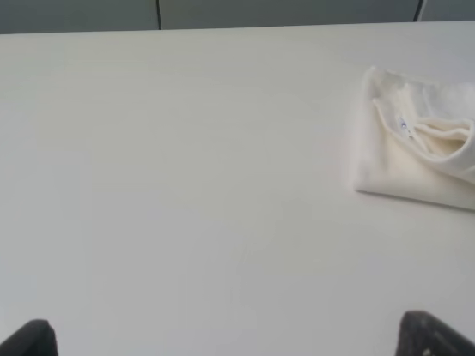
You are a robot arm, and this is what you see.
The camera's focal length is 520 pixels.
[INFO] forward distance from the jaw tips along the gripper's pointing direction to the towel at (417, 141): 33.2 cm
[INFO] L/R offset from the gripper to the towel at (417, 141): 17.8 cm right
